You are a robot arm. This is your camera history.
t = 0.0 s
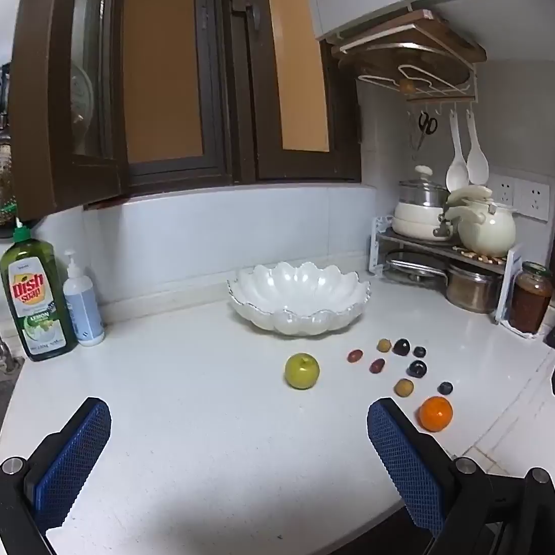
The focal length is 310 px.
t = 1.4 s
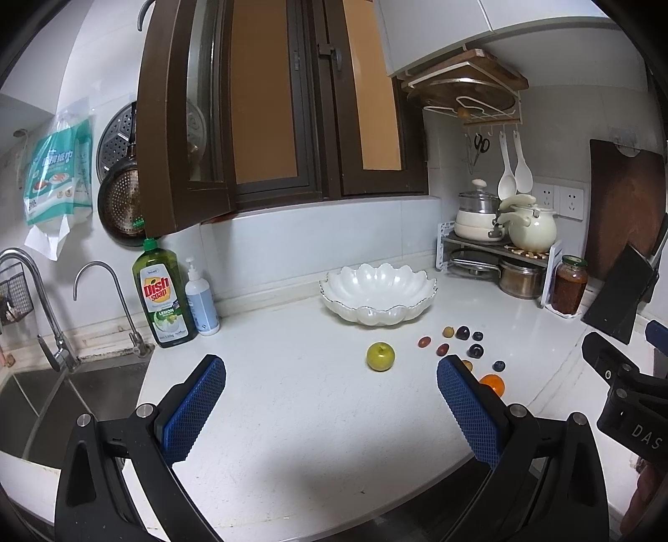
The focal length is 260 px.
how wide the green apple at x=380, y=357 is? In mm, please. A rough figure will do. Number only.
47
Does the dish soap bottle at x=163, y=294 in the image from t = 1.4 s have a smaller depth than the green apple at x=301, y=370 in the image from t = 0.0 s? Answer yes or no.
no
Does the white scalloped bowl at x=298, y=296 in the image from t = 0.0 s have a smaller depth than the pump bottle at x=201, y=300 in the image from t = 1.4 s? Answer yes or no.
no
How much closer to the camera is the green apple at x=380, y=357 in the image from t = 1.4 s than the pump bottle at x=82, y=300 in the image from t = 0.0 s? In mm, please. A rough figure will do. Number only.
121
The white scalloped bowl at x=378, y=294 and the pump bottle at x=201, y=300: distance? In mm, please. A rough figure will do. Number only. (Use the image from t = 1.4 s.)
449
